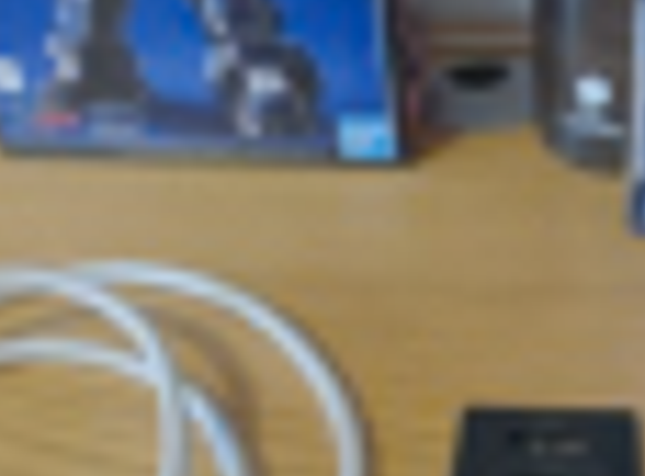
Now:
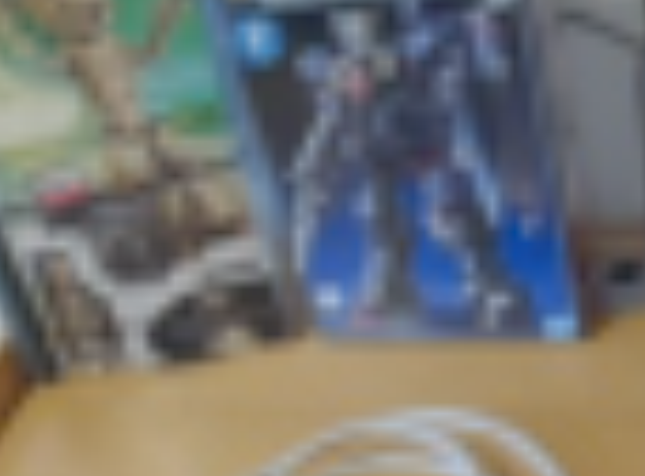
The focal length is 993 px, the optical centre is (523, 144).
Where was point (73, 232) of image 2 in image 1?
out of view
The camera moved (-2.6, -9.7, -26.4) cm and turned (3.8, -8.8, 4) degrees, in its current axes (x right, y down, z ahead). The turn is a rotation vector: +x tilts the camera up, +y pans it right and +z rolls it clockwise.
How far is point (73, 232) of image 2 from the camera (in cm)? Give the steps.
Same point in image 1: out of view, so can't triangulate
Depth ≈ 65.5 cm
